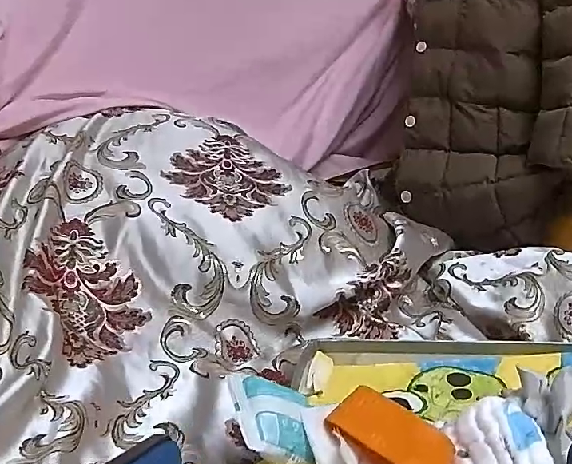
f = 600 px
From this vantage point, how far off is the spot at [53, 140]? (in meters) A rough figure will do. 0.85m
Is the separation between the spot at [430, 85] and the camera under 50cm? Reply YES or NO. NO
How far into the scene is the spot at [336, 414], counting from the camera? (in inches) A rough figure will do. 18in
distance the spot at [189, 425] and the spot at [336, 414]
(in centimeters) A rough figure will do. 14cm
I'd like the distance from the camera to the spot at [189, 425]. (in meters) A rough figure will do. 0.50m
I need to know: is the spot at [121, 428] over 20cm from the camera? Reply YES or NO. YES
